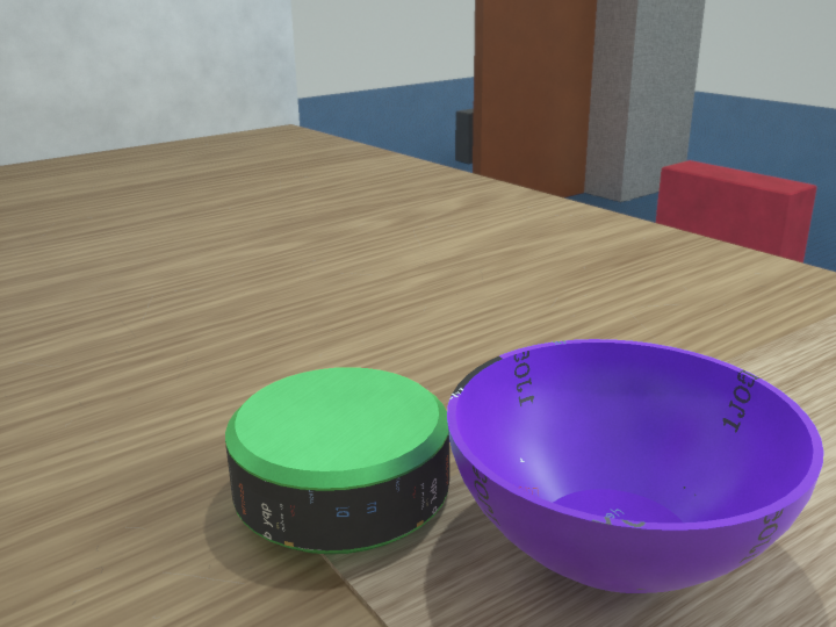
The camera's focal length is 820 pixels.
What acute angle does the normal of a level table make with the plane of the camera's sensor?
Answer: 23 degrees
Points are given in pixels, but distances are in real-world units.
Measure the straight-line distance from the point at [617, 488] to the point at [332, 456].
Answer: 4 inches
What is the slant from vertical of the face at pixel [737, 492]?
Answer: 39 degrees
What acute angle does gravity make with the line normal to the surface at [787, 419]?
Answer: 84 degrees
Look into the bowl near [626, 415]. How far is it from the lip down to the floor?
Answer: 2 inches
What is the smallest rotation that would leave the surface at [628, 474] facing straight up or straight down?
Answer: 41 degrees
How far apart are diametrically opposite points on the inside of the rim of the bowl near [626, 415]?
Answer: 4 inches
